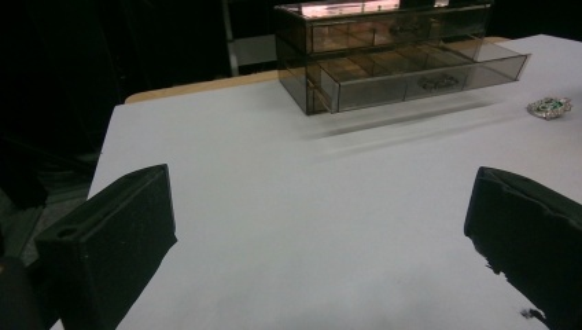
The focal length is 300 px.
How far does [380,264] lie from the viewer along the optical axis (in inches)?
7.46

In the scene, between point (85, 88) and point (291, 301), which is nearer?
point (291, 301)

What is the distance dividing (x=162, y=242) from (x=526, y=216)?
0.091m

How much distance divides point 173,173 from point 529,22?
1.362 m

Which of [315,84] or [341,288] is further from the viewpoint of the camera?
[315,84]

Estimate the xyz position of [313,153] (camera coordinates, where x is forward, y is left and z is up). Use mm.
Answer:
(296, -22, 12)

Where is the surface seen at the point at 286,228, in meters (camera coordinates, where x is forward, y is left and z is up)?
(0.218, 0.004, -0.046)

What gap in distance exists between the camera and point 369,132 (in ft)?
1.062

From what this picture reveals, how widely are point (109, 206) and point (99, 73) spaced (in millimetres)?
1423

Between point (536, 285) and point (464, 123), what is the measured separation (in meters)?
0.305

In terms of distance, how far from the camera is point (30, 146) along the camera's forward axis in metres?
1.143

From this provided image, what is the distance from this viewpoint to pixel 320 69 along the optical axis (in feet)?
1.040

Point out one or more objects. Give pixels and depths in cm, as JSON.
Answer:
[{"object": "box", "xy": [385, 57], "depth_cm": 35.2}, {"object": "brooch", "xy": [549, 109], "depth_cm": 33.5}]

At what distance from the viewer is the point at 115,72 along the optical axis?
125.0 cm

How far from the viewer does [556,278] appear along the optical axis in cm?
6.4

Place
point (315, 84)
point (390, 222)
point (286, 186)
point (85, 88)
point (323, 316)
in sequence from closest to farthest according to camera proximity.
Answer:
point (323, 316)
point (390, 222)
point (286, 186)
point (315, 84)
point (85, 88)

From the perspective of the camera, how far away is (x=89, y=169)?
4.142 ft

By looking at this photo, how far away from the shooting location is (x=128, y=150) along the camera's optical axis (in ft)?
1.035
